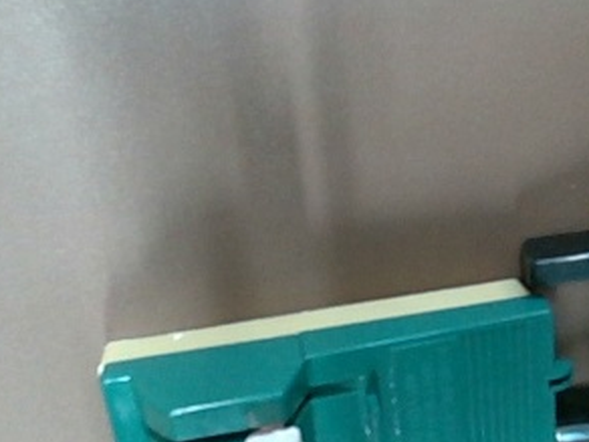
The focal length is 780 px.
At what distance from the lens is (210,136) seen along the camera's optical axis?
0.21 metres

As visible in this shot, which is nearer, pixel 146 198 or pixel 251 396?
pixel 251 396

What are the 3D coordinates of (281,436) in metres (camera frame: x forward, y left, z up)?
(0.174, 0.003, -0.049)

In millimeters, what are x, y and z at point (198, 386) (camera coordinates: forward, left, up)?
(185, 23, -40)

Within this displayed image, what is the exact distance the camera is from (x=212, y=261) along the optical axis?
216 millimetres

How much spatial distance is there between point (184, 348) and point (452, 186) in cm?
8.5

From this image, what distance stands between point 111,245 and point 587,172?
13.3 cm

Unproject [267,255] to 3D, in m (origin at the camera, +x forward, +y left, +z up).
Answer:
(0.217, 0.007, -0.010)

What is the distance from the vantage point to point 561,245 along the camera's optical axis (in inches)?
8.15

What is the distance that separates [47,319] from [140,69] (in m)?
0.07

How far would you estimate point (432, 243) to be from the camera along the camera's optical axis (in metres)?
0.22

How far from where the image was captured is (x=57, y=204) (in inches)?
8.26

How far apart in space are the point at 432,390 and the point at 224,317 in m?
0.06

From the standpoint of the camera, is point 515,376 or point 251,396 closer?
point 251,396

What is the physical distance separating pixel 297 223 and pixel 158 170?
39 mm

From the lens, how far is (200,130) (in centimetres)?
20.9

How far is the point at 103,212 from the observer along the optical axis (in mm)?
211

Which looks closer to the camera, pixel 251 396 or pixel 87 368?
pixel 251 396

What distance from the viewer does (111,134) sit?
20.7cm

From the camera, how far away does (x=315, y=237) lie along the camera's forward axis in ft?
0.71

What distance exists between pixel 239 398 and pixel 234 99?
7.7cm
